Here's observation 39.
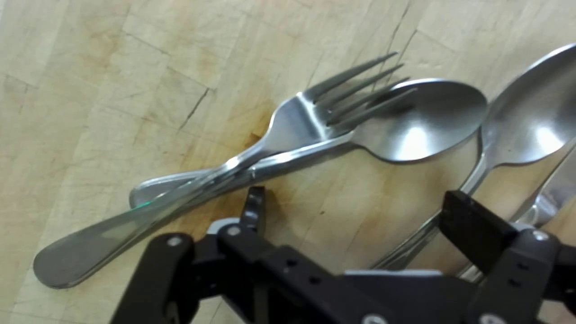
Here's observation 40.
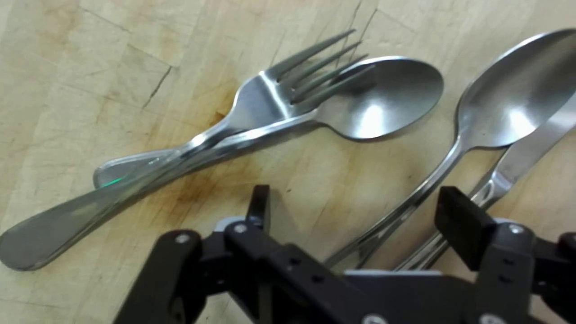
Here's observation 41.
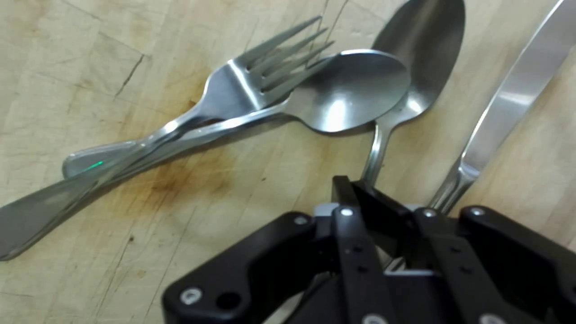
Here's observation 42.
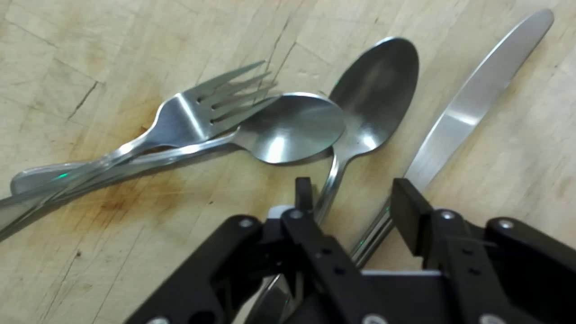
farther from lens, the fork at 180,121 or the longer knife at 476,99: longer knife
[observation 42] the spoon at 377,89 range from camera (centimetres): 17
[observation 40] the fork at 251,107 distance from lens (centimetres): 15
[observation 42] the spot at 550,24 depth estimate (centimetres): 19
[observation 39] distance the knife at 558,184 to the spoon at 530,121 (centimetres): 4
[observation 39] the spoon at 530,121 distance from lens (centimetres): 16
